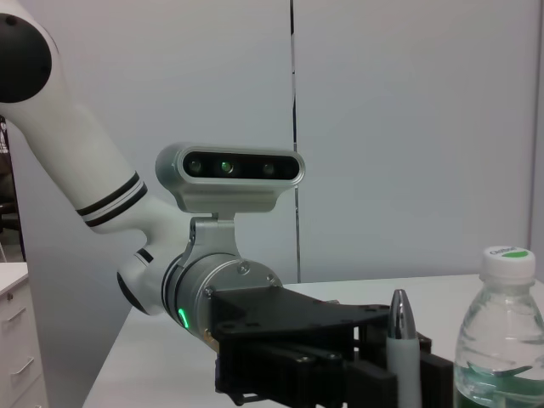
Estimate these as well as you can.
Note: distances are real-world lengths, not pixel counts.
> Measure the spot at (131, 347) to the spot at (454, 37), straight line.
23.7 inches
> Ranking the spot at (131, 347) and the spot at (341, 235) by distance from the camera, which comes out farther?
the spot at (341, 235)
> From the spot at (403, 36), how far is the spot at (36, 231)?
23.9 inches
